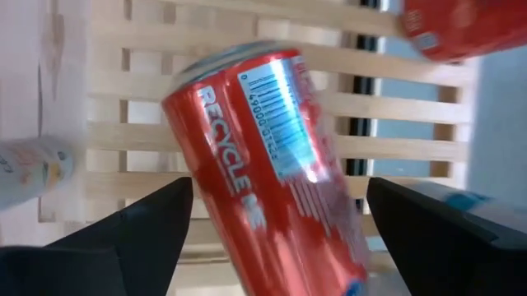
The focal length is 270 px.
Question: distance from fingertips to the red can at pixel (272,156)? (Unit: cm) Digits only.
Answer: 2.5

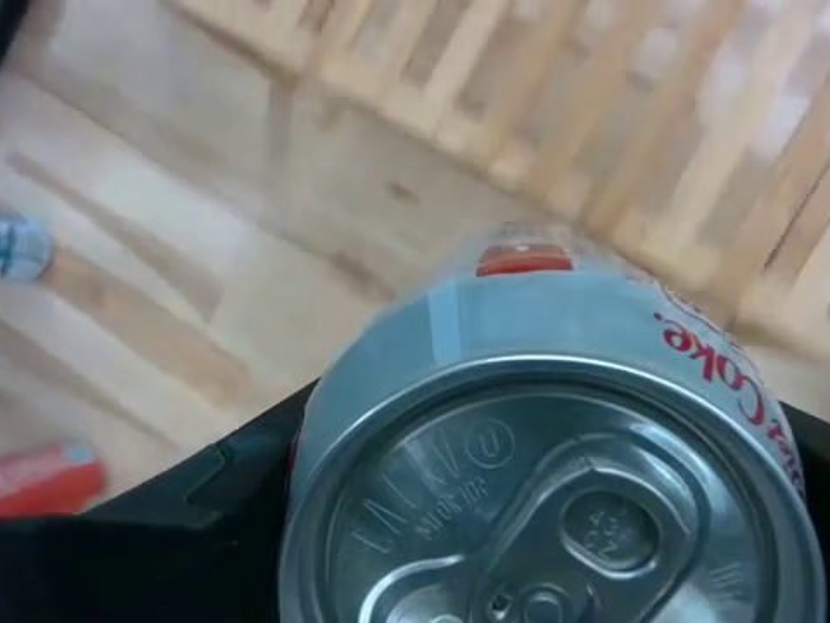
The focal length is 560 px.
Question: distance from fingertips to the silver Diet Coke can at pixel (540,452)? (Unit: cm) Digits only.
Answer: 4.7

